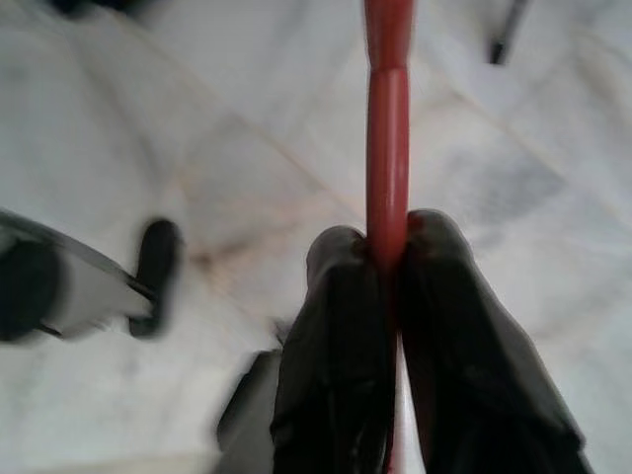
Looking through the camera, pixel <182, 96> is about 619mm away.
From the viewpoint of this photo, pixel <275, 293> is 616mm away.
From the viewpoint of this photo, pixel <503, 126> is 609mm away.
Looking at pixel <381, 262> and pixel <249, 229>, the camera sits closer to pixel <381, 262>.
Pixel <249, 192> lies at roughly 617mm from the camera.
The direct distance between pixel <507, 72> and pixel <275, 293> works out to 498mm.
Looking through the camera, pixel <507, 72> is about 605mm away.
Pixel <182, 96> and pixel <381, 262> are 624mm apart.
